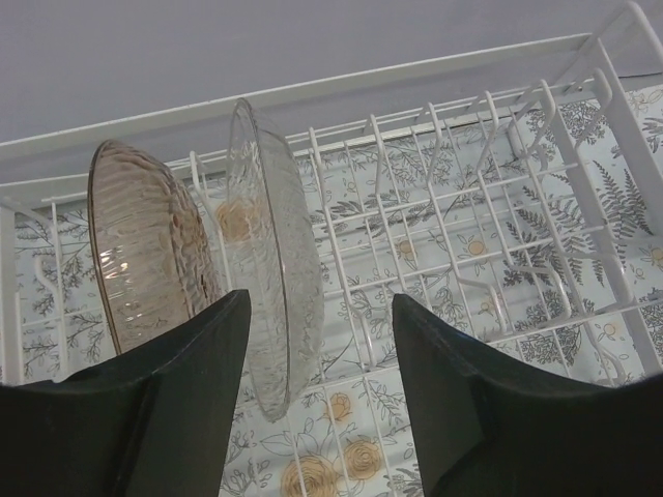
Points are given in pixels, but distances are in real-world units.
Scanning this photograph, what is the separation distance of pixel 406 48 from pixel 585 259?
223 mm

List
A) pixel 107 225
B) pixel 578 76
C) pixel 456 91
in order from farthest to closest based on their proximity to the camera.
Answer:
pixel 456 91, pixel 578 76, pixel 107 225

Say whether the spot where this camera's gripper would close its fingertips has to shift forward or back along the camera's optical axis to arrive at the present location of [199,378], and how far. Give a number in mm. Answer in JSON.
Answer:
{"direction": "back", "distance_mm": 58}

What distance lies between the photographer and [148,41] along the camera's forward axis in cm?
23.0

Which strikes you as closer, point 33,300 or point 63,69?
point 63,69

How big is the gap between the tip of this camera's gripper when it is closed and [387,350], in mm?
175

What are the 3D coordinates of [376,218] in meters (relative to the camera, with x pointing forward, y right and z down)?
(0.333, 0.044, -0.027)

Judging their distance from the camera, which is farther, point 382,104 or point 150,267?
point 382,104

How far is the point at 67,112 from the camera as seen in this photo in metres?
0.268

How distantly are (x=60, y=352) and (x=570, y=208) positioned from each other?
41.7 cm

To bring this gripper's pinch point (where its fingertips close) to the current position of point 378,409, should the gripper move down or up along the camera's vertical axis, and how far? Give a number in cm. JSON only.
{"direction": "down", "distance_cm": 9.7}

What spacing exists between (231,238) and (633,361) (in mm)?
328

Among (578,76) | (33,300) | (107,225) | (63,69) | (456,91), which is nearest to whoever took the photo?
(107,225)

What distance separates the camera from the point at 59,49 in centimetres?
22.0

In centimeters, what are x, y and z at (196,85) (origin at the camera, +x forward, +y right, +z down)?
(27.3, -8.6, -11.3)

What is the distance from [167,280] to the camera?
0.149m

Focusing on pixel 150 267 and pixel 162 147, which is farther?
pixel 162 147

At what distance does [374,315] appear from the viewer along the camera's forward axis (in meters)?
0.313

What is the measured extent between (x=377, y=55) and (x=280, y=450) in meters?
0.291

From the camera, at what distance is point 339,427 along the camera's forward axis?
0.961 feet

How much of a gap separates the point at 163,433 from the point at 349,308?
23.2cm

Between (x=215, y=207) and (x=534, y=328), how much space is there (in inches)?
10.64

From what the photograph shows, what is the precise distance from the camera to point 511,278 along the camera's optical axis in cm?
32.5

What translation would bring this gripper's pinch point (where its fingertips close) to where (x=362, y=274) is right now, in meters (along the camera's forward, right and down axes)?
(0.171, 0.032, 0.000)

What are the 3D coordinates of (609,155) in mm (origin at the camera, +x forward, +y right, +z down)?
(356, 254, -85)

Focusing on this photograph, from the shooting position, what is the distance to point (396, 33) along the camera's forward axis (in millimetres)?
272

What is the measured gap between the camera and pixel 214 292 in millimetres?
222
